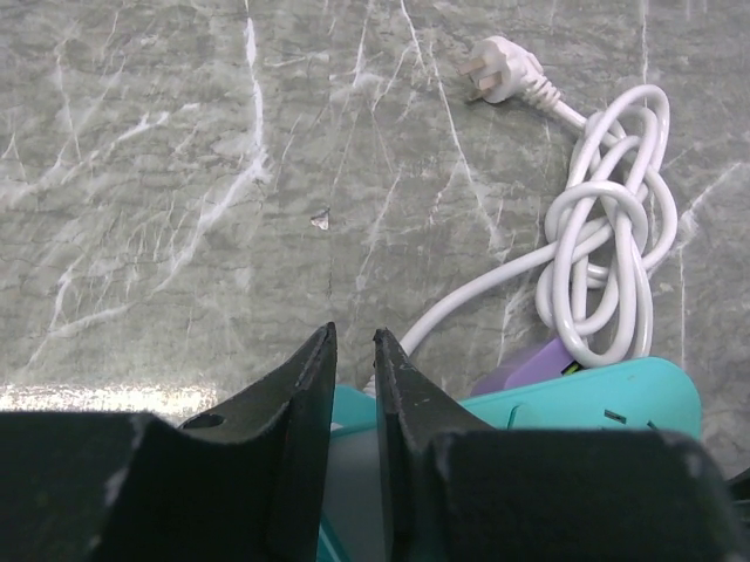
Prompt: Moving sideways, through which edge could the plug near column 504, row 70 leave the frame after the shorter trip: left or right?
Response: right

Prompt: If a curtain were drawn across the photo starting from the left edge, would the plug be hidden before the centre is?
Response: no

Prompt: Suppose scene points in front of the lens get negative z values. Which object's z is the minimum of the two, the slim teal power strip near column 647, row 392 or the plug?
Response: the plug

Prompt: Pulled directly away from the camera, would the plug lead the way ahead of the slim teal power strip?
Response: yes

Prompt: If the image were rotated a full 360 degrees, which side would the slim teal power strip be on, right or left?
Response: right

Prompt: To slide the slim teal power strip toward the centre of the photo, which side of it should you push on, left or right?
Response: right

